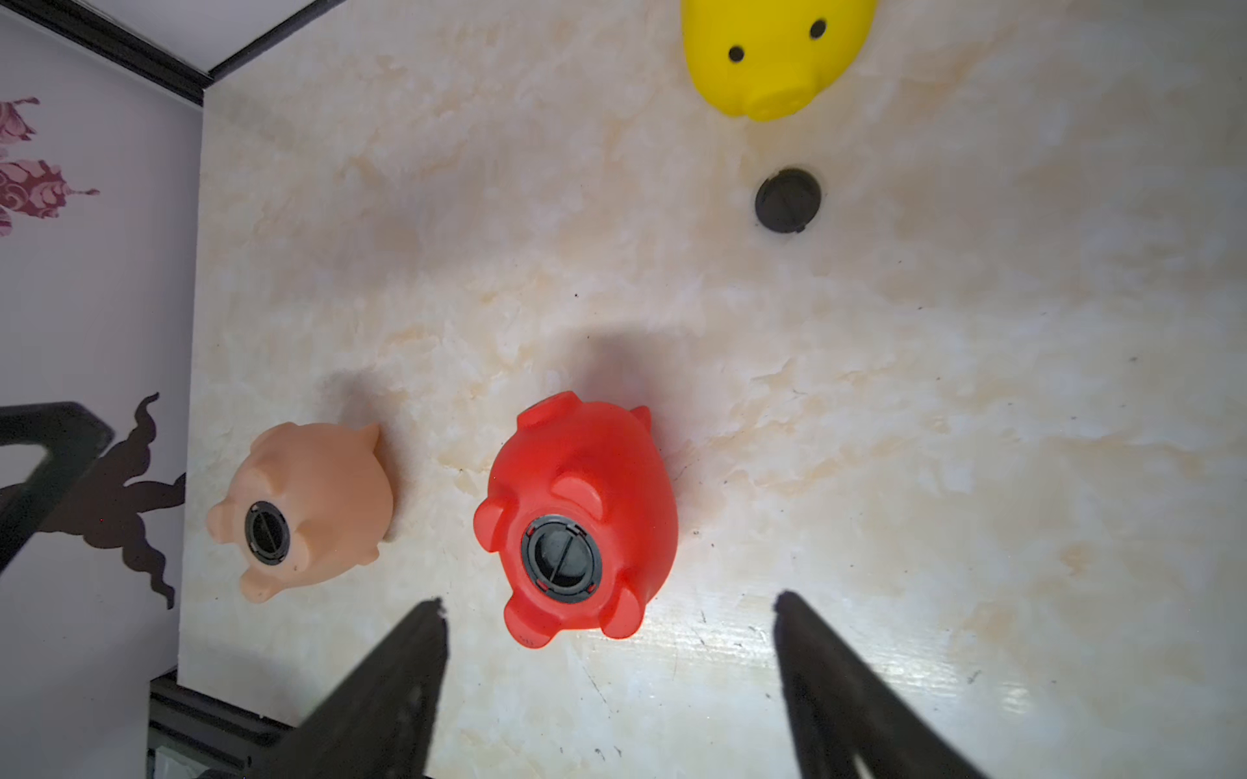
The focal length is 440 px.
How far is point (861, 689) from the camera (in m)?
0.068
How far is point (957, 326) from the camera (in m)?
0.235
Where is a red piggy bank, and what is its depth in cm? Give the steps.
Pixel: (578, 509)
Edges: (483, 548), (672, 491)
Apparent span = √((672 - 483)² + (548 - 491)²) = 197 px
Actual span ≈ 10.1 cm
Depth = focal length × actual span / apparent span = 440 × 10.1 / 197 = 22.6 cm
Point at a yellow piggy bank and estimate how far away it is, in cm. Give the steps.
Pixel: (764, 52)
Edges: (687, 60), (853, 60)
Apparent span = 853 - 687 = 166 px
Actual span ≈ 8.4 cm
Depth = focal length × actual span / apparent span = 440 × 8.4 / 166 = 22.3 cm
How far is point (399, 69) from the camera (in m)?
0.427
